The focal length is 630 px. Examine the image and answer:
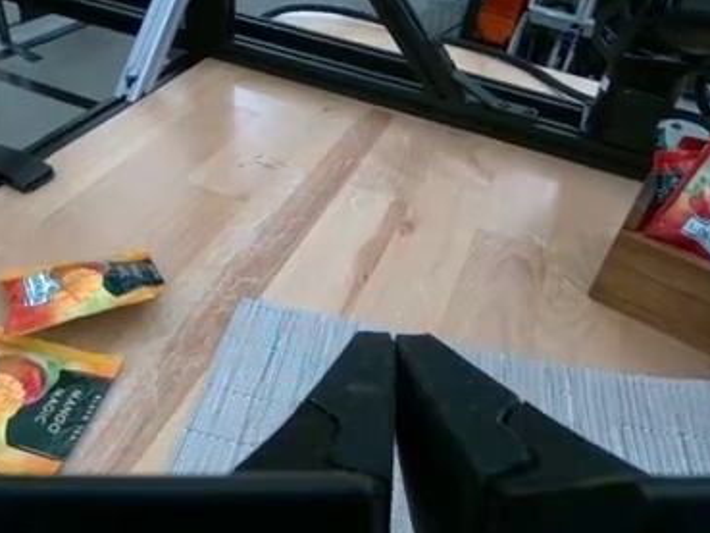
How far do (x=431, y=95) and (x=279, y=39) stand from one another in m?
0.164

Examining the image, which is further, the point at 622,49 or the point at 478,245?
the point at 622,49

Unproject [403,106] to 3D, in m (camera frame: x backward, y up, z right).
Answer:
(-0.518, 0.134, 0.040)

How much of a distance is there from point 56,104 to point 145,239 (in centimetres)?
203.5

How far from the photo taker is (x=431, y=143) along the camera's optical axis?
19.27 inches

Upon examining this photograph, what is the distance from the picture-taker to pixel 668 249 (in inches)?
13.03

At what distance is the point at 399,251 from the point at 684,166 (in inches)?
6.42

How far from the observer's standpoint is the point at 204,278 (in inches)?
13.32

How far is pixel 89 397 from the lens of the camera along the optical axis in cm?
26.8

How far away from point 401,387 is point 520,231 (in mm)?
345

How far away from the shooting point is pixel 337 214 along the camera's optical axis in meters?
0.401

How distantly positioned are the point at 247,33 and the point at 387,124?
17.7 centimetres

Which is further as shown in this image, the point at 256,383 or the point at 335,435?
the point at 256,383

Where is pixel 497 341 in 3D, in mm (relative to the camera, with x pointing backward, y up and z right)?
(-335, -39, 75)

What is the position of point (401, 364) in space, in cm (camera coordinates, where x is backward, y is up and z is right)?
(-9.0, -1.4, 0.6)

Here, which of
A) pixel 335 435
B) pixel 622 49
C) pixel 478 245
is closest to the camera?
pixel 335 435

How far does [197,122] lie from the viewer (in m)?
0.464

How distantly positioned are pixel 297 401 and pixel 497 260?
166 mm

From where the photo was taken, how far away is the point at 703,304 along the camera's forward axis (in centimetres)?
33.1

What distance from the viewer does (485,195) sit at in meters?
0.442

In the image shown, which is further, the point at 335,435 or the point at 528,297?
the point at 528,297

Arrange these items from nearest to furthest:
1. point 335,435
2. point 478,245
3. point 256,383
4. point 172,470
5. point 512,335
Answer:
point 335,435 → point 172,470 → point 256,383 → point 512,335 → point 478,245

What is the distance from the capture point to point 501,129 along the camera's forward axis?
502 millimetres
